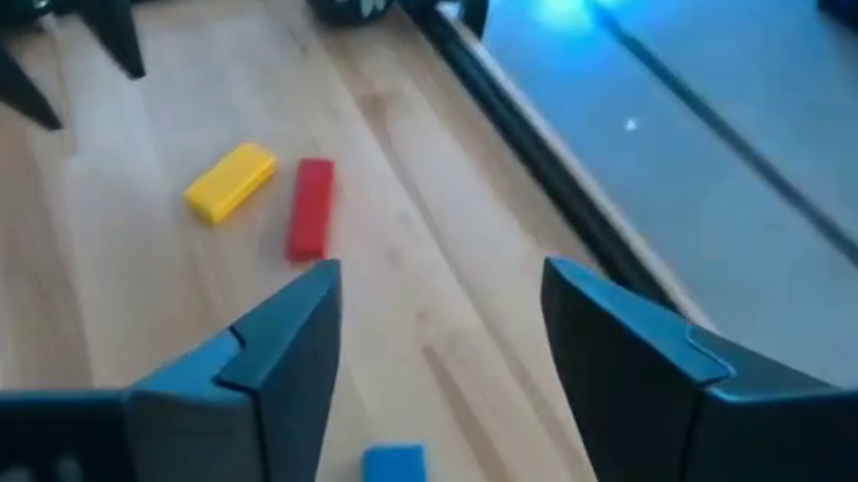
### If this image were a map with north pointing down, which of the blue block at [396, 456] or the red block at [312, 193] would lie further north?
The blue block.

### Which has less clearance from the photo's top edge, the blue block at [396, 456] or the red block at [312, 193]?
The red block.

